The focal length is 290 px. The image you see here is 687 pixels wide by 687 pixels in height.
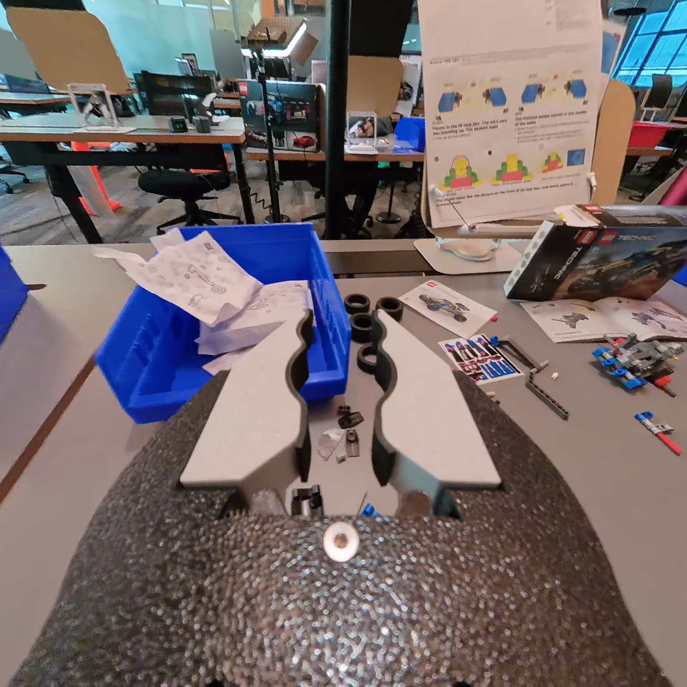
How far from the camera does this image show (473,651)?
0.128 feet

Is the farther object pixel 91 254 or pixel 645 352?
pixel 91 254

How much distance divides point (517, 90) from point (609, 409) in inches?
18.72

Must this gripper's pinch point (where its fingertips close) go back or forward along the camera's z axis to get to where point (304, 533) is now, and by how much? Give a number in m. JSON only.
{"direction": "back", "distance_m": 0.102}

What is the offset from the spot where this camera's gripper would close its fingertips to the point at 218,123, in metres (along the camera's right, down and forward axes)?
(-0.689, -1.197, 1.435)

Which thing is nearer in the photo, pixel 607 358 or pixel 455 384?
pixel 455 384

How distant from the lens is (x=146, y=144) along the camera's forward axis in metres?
1.422

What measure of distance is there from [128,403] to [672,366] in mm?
660

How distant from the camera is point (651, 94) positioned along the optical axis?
4.007 meters

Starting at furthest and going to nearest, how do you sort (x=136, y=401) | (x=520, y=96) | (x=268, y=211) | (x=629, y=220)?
(x=268, y=211) → (x=520, y=96) → (x=629, y=220) → (x=136, y=401)

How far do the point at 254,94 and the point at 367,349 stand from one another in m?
1.548

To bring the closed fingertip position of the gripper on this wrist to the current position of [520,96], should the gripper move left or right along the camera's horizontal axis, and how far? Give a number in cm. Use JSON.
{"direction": "right", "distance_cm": 27.2}

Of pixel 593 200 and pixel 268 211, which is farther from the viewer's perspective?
pixel 268 211

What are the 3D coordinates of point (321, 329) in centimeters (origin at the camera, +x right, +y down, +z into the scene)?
(-3.0, -1.9, 39.7)

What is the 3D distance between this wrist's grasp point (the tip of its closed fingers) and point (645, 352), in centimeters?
43.7

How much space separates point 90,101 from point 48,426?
1.811 metres

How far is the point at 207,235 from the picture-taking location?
438 millimetres

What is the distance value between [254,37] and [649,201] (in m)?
1.494

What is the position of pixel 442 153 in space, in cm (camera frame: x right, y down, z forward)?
(15.4, -29.7, 45.1)

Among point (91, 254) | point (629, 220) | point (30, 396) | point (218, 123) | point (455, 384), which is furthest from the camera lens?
point (218, 123)

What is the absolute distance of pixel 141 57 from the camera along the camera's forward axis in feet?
13.476

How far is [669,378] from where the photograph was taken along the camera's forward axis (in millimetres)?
362

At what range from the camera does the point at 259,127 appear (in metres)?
1.401

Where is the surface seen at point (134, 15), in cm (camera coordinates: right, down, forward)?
(-284.1, -444.2, 390.8)

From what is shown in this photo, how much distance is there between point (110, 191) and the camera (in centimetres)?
299.5

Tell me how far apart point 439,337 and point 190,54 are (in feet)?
20.033

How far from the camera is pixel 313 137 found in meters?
1.435
